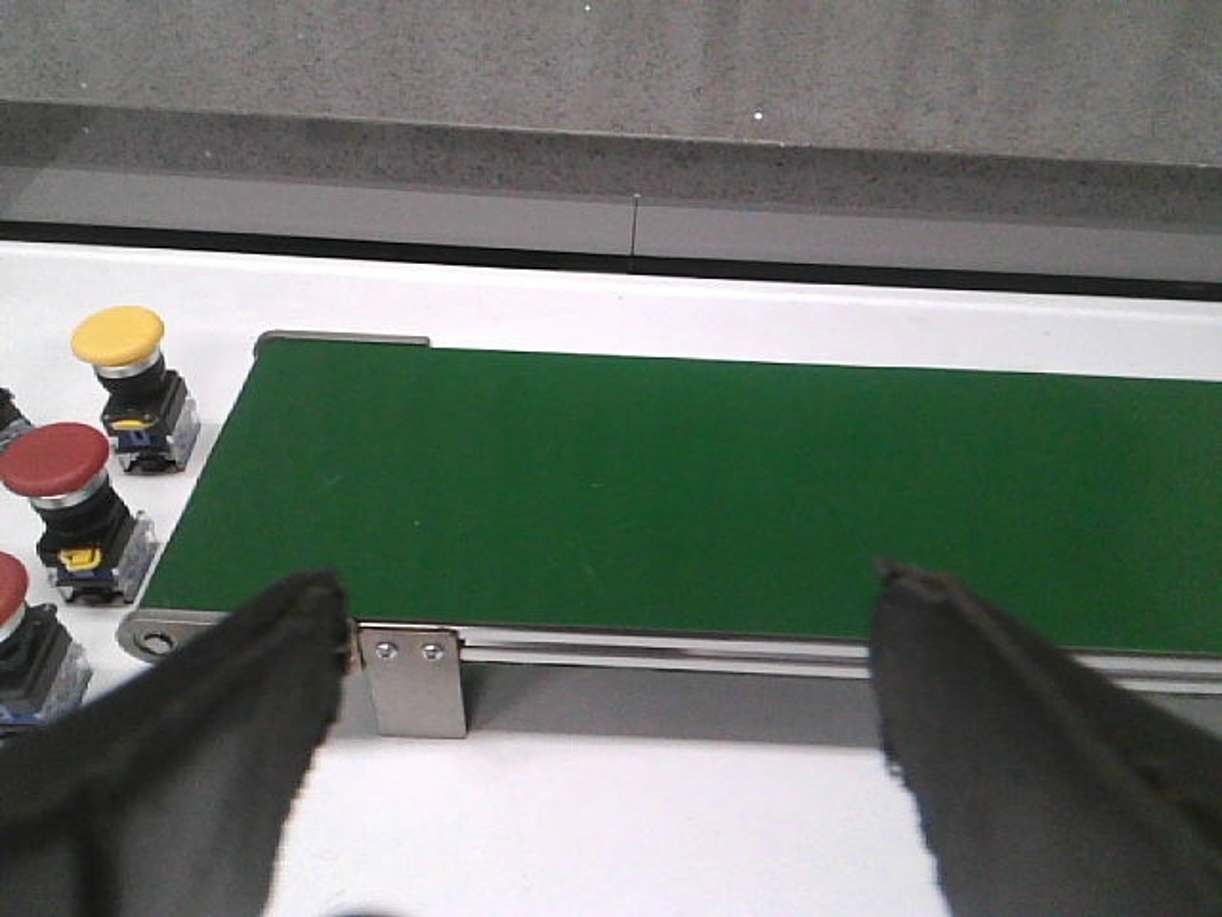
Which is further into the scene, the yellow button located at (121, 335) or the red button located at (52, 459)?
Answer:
yellow button
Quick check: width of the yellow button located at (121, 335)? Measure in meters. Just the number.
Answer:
0.037
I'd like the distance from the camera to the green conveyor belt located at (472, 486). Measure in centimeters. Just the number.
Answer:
36.7
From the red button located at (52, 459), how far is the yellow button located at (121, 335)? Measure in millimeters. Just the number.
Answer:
76
